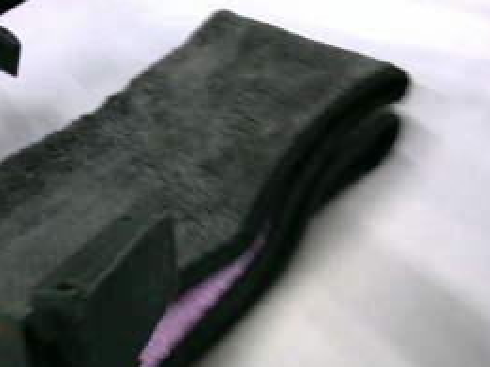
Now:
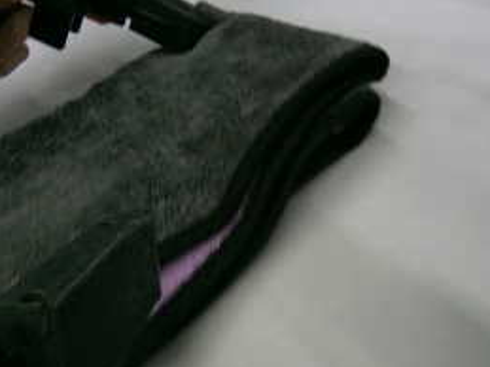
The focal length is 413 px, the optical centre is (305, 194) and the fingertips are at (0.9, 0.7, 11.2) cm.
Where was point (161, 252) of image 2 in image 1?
[183, 278]
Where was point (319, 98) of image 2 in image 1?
[341, 121]
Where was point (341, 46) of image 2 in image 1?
[362, 66]
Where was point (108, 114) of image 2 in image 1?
[124, 130]
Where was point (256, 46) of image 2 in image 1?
[274, 62]
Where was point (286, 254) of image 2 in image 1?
[306, 280]
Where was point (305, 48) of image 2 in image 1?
[325, 66]
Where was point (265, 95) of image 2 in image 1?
[285, 116]
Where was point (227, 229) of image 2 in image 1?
[249, 255]
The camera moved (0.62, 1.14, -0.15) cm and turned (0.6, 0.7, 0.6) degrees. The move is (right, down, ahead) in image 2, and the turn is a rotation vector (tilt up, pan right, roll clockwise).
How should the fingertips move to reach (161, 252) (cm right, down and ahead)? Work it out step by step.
Match in image 1: (183, 278)
Lens distortion: small
Without the rotation = (183, 278) rotated by (-0.6, -0.7, -0.6) degrees = (178, 284)
Parallax in y = 284 - 252 = 32 px
Pixels from centre = 284 - 194 = 90 px
Depth = (focal length · move down - pixels from centre · move ahead) / parallax = (413 · 1.14 - 90 · (-0.15)) / 32 = (470.82 - (-13.5)) / 32 = 484.32 / 32 = 15.1 cm
Right of the camera = (x - centre x) · depth / focal length = (161 - 305) · 15.1 / 413 = -5.3 cm
Down from the camera = (y - centre y) · depth / focal length = (252 - 194) · 15.1 / 413 = 2.1 cm
Offset = (right, down, depth) - fingertips = (-5.3, 2.1, 15.1) - (0.9, 0.7, 11.2) = (-6.2, 1.4, 3.9) cm
Is that point where the fingertips would close? no
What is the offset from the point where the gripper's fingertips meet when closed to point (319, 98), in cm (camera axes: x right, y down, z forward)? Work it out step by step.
Match in image 1: (341, 121)
Lens distortion: small
Without the rotation = (341, 121) rotated by (-0.6, -0.7, -0.6) degrees = (335, 125)
Parallax in y = 125 - 98 = 27 px
Pixels from centre = 125 - 194 = -69 px
Depth = (focal length · move down - pixels from centre · move ahead) / parallax = (413 · 1.14 - (-69) · (-0.15)) / 27 = (470.82 - 10.35) / 27 = 460.47 / 27 = 17.1 cm
Right of the camera = (x - centre x) · depth / focal length = (319 - 305) · 17.1 / 413 = 0.6 cm
Down from the camera = (y - centre y) · depth / focal length = (98 - 194) · 17.1 / 413 = -4.0 cm
Offset = (right, down, depth) - fingertips = (0.6, -4.0, 17.1) - (0.9, 0.7, 11.2) = (-0.3, -4.7, 5.9) cm
Is that point where the fingertips would close? no
